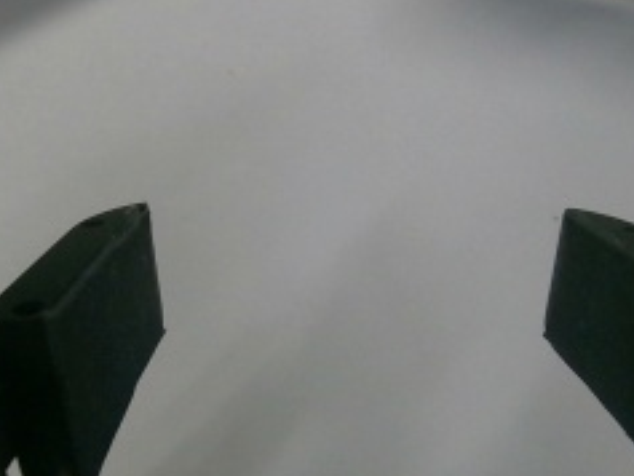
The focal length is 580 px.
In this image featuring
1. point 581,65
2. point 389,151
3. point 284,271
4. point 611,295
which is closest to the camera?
point 611,295

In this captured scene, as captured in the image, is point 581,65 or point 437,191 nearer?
point 437,191

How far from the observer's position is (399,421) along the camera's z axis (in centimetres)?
14.8

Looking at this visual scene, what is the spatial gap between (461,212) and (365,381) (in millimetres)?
63

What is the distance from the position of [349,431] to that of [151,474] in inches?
1.94

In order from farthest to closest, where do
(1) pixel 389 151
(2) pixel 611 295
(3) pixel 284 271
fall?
1. (1) pixel 389 151
2. (3) pixel 284 271
3. (2) pixel 611 295

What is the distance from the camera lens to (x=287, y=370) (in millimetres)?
152

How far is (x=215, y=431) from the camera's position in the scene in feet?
0.468

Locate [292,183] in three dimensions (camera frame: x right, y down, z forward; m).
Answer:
(-0.007, -0.017, 0.180)

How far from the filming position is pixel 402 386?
15.2 cm

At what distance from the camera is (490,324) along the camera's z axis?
16.3 centimetres

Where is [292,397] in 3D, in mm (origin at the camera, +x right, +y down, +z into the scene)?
(-6, 41, 149)

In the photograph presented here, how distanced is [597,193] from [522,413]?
0.263ft

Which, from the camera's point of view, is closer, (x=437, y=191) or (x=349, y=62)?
(x=437, y=191)

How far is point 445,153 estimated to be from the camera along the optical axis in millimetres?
191

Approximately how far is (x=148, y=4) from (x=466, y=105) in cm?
12.0

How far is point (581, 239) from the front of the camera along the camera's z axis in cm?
9.6

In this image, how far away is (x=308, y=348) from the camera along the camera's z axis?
155 millimetres

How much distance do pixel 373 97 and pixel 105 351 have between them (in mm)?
141

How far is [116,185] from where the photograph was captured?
17.5cm

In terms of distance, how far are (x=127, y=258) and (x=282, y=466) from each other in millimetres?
74

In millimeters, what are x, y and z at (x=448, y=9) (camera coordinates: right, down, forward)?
(50, -87, 225)

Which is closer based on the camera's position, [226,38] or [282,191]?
[282,191]
